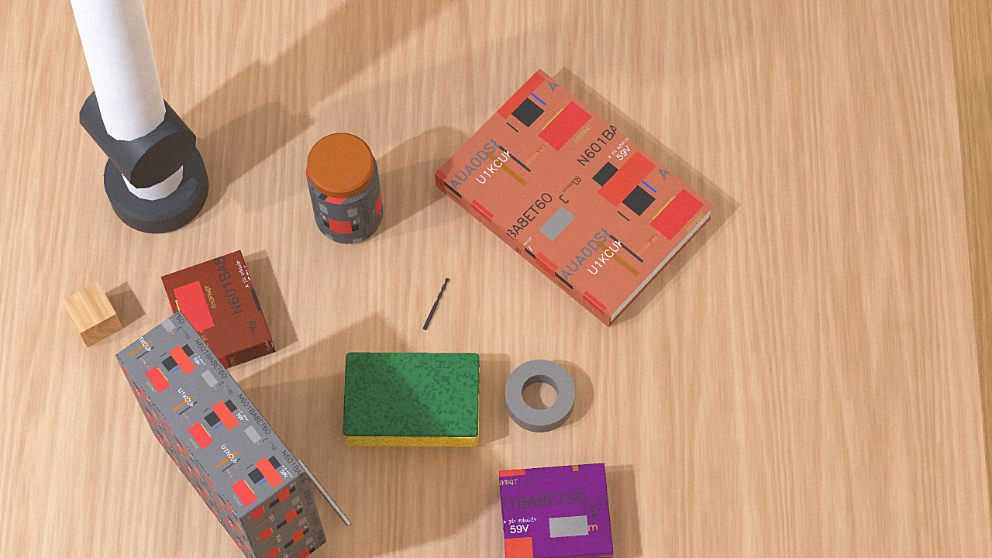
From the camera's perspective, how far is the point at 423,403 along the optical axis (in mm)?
1828

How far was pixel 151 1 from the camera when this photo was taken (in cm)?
201.9

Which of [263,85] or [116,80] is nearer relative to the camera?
[116,80]

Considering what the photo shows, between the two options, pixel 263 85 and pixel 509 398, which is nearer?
pixel 509 398

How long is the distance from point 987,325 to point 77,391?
4.003 ft

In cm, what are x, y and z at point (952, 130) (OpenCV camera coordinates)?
(41.7, -13.6, 196.0)

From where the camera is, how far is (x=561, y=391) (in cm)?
184.6

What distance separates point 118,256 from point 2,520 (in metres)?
0.26

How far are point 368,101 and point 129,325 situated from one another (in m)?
0.30

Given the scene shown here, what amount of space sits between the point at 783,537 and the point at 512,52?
0.52m

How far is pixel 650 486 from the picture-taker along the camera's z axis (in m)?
1.83

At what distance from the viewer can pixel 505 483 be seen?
1804 millimetres

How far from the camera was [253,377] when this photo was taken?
187.3 centimetres

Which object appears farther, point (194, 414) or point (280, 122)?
point (280, 122)

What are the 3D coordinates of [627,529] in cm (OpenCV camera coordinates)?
(11.1, 21.2, 181.8)

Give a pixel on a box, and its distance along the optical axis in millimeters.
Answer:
(222, 442), 1641 millimeters

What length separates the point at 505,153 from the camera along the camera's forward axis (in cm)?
192.5

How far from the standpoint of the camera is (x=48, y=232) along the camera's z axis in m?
1.93
